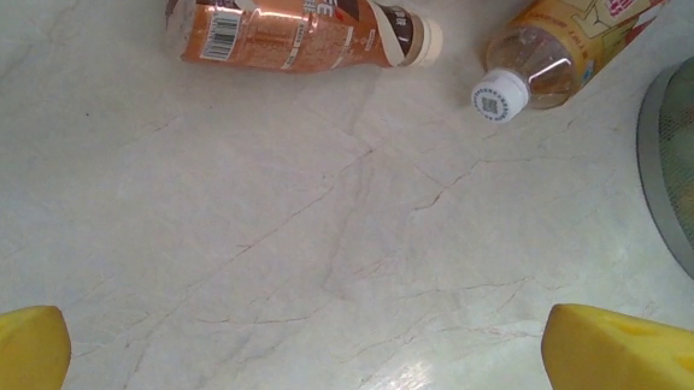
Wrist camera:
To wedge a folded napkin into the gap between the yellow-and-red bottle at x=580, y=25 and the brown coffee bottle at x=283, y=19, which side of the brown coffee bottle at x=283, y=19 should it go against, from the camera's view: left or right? Right
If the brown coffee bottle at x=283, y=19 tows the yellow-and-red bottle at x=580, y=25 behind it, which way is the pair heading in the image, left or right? Left
